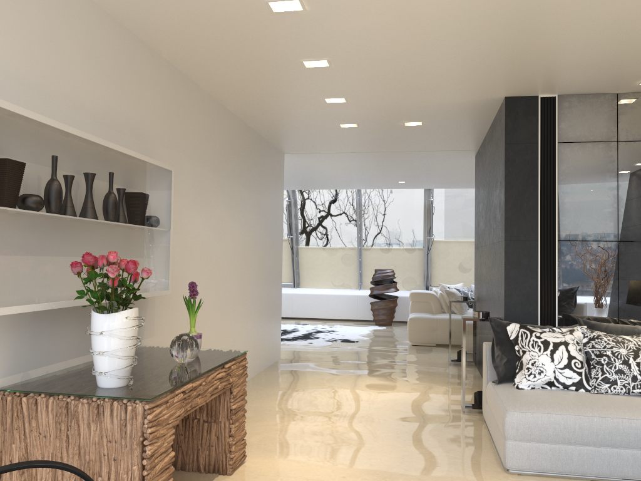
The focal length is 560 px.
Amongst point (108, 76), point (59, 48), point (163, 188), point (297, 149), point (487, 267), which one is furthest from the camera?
point (297, 149)

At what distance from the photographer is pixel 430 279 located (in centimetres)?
1300

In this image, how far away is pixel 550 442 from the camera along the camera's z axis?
11.7 ft

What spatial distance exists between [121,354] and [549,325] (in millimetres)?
3418

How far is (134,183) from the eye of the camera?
3472mm

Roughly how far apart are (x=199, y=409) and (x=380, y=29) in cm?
274

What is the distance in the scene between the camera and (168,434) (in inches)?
103

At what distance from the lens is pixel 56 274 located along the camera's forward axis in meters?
2.74

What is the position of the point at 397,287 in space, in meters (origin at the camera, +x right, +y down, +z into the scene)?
(1.83, 1.11, 13.16)

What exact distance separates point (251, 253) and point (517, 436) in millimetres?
3686

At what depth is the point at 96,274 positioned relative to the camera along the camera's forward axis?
106 inches

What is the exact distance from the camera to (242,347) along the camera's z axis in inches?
242

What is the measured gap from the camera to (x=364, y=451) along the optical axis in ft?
13.2

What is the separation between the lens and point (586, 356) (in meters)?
4.41

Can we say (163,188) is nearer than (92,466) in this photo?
No

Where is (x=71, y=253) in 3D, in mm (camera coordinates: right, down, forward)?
(-1281, 66, 2858)

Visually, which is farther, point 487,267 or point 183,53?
point 487,267

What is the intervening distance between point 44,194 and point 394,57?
2652 millimetres

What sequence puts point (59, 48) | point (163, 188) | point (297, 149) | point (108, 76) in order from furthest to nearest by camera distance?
point (297, 149) > point (163, 188) > point (108, 76) > point (59, 48)

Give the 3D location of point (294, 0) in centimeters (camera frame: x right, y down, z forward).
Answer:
(-15, -141, 326)

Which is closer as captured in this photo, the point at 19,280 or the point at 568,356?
the point at 19,280

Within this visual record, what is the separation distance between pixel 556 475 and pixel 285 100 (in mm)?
3805

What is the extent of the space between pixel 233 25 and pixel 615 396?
364 centimetres
